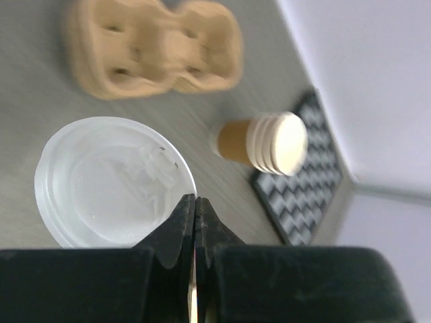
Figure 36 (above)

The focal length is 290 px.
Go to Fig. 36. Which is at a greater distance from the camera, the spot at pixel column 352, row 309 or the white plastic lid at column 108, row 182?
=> The white plastic lid at column 108, row 182
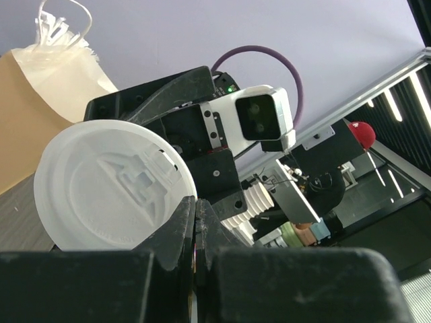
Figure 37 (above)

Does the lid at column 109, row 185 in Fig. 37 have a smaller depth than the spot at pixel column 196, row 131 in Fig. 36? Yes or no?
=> Yes
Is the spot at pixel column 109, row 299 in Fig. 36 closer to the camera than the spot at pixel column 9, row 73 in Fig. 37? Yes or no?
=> Yes
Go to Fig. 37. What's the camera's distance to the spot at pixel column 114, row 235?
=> 167 millimetres
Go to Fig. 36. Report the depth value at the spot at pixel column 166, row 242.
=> 82 millimetres
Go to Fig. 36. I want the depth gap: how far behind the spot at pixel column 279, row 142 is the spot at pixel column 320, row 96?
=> 364 millimetres
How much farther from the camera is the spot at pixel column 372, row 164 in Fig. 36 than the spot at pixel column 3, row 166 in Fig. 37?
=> 575 millimetres
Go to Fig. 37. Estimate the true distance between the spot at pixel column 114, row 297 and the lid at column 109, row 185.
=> 139 millimetres
